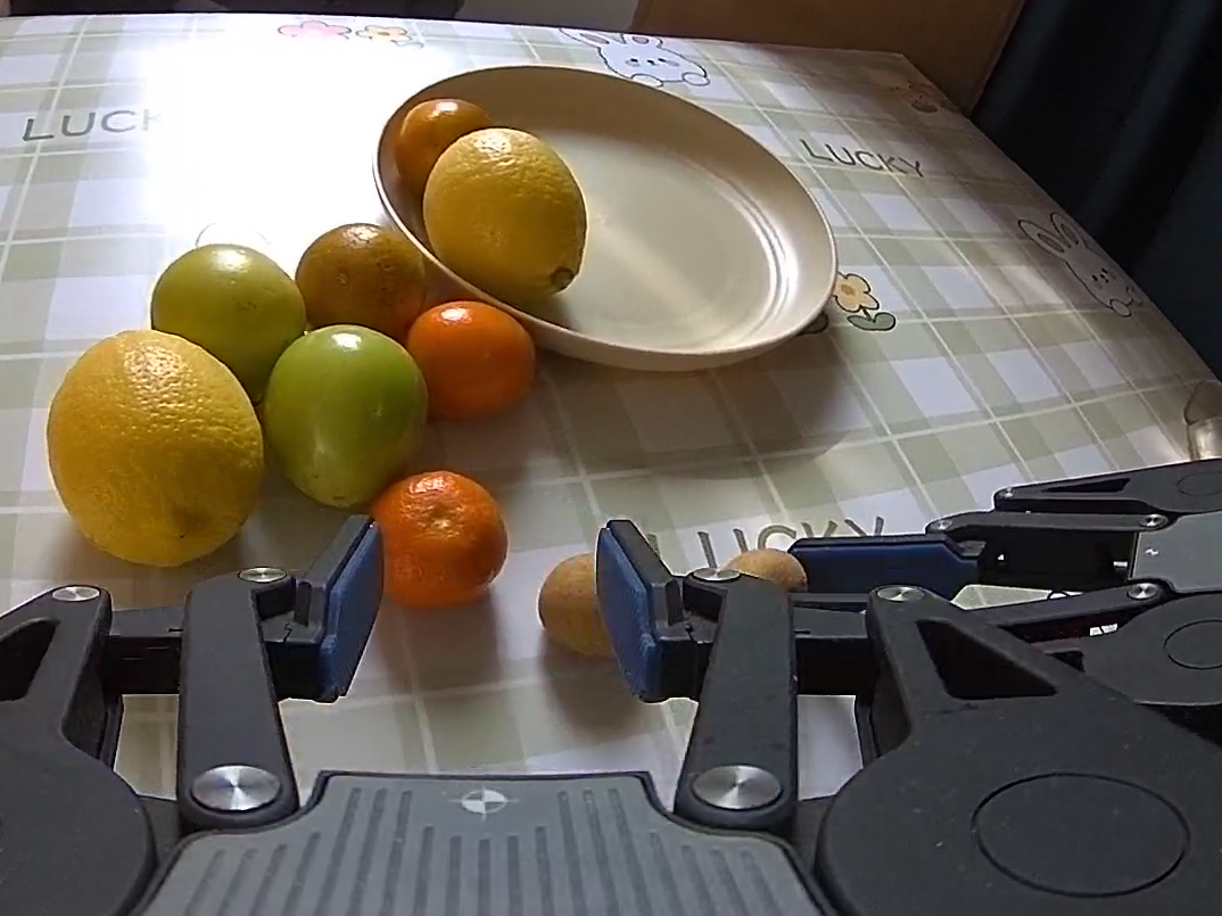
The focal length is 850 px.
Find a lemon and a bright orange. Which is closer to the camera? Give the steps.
Lemon: at (151, 428), depth ≈ 18.2 cm
Bright orange: at (443, 525), depth ≈ 20.3 cm
Depths: 18.2 < 20.3
Closer: lemon
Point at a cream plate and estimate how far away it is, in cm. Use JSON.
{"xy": [708, 248], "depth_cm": 34.6}
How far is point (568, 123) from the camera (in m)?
0.39
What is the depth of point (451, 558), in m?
0.20
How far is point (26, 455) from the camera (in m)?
0.22
